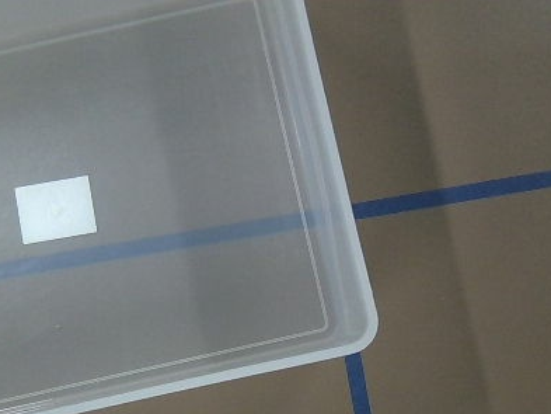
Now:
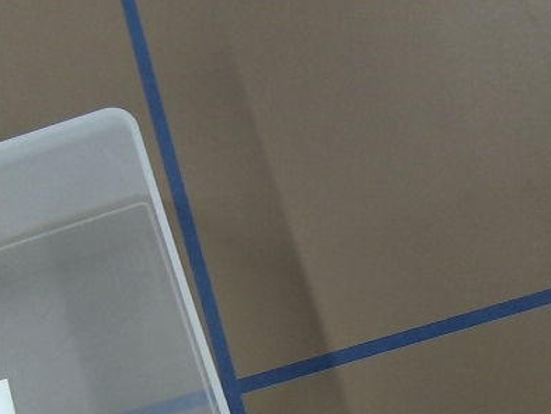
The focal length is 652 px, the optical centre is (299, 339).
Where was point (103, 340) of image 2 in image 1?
[195, 146]
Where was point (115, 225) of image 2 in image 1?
[220, 18]
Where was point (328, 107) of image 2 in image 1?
out of view
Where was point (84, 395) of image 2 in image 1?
[170, 203]
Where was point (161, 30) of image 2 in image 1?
out of view
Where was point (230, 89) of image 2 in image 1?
out of view
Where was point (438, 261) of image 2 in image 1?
out of view
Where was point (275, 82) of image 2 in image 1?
out of view
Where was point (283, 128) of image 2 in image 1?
out of view
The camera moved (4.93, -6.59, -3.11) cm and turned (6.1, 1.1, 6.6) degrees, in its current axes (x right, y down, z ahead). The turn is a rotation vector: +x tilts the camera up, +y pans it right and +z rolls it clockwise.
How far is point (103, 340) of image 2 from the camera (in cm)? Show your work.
Same point in image 1: (195, 146)
Lens distortion: small
Without the rotation = (195, 146) rotated by (-6.1, -1.1, -6.6) degrees = (168, 232)
Parallax in y = 232 − 340 = -108 px
Pixels from centre = 232 − 339 = -107 px
Depth = (focal length × move down − pixels from centre × move ahead) ÷ parallax = (652 × (-6.59) − (-107) × (-3.11)) ÷ (-108) = (-4296.68 − 332.77) ÷ (-108) = -4629.45 ÷ (-108) = 42.9 cm
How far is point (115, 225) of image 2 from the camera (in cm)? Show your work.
Same point in image 1: (220, 18)
Lens distortion: small
Without the rotation = (220, 18) rotated by (-6.1, -1.1, -6.6) degrees = (180, 111)
Parallax in y = 111 − 225 = -114 px
Pixels from centre = 111 − 339 = -228 px
Depth = (focal length × move down − pixels from centre × move ahead) ÷ parallax = (652 × (-6.59) − (-228) × (-3.11)) ÷ (-114) = (-4296.68 − 709.08) ÷ (-114) = -5005.76 ÷ (-114) = 43.9 cm
